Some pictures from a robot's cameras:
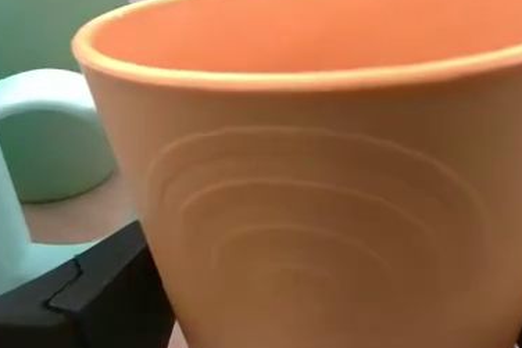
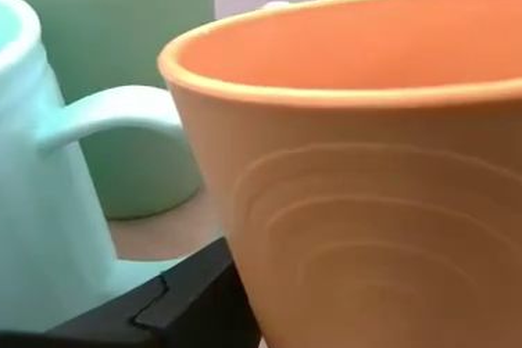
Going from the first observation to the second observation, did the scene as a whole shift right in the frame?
yes
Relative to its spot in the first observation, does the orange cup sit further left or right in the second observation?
right
